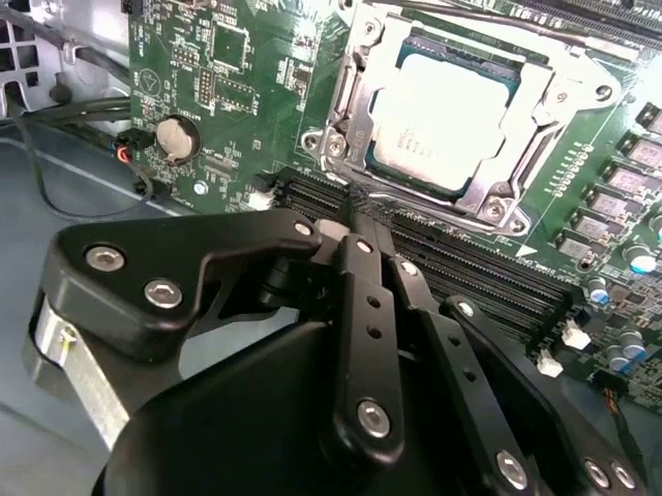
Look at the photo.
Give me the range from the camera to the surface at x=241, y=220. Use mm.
102 millimetres.
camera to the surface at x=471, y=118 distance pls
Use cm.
14.7 centimetres.
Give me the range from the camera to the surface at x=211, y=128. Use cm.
19.5 centimetres.
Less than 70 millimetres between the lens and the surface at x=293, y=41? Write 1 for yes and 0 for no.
0
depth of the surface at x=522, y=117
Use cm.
14.2 centimetres.
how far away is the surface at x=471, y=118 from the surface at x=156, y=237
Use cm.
11.6 centimetres.
